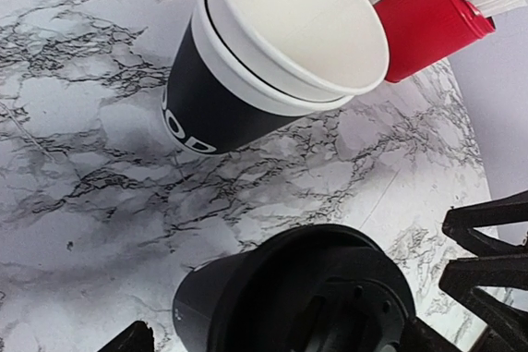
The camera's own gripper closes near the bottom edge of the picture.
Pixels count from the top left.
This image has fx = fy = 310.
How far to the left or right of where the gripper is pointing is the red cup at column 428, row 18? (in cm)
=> right by 16.5 centimetres
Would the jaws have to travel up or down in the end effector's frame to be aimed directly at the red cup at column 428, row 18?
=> up
